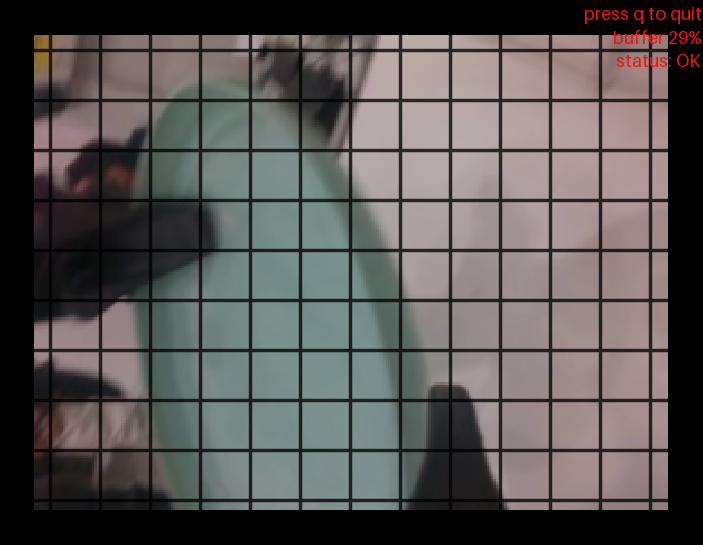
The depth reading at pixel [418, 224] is 20.6 in.
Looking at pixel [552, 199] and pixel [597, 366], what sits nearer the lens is pixel [597, 366].
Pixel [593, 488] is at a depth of 11.8 in.
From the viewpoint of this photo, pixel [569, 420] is 12.7 in away.
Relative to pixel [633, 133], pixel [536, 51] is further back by 3.6 in.
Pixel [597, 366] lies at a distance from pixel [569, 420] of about 1.4 in.
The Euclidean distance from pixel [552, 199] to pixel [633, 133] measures 2.5 in.
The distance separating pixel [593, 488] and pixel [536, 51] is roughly 11.1 in.
